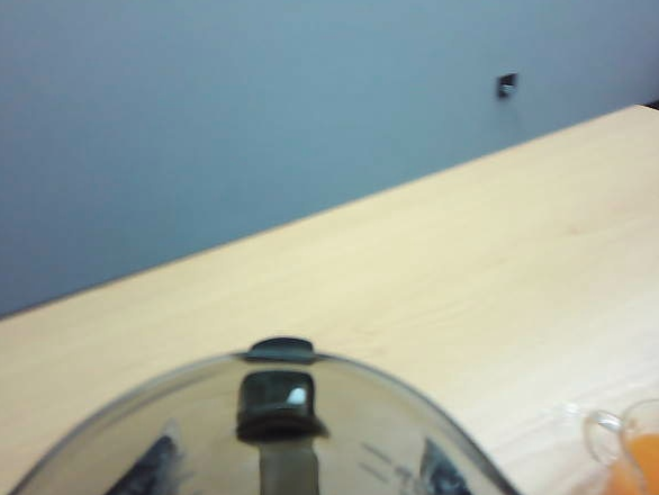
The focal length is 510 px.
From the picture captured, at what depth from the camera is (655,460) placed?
26.4cm

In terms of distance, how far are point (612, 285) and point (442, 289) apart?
0.485ft

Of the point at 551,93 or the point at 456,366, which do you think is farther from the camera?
the point at 551,93

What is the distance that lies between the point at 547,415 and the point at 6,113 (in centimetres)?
110.9

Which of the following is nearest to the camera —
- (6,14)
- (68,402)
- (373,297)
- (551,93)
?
(68,402)

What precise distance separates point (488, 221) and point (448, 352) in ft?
0.678

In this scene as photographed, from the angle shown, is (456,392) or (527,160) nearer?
(456,392)

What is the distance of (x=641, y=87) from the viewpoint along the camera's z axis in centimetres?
206.0

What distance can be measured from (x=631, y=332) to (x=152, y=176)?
3.517 feet

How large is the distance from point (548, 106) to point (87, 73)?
1632 mm

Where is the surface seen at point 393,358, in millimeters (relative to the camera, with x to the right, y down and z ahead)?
(50, 88, 402)

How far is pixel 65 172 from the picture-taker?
3.700ft

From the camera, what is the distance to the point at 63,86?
1055 mm

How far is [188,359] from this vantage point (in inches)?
16.77

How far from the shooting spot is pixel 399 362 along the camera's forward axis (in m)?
0.398

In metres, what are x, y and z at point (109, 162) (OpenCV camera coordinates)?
(-0.487, -0.188, 1.159)

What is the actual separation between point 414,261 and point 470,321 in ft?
0.326

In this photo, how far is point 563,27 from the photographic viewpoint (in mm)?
1813

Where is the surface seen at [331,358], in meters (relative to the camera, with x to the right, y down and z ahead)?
(0.001, 0.091, 0.416)

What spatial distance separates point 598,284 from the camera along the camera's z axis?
1.474ft

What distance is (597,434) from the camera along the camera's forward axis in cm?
32.8

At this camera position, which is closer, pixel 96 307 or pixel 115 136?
pixel 96 307

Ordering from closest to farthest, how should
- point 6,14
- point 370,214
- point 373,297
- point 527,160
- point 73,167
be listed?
point 373,297 < point 370,214 < point 527,160 < point 6,14 < point 73,167
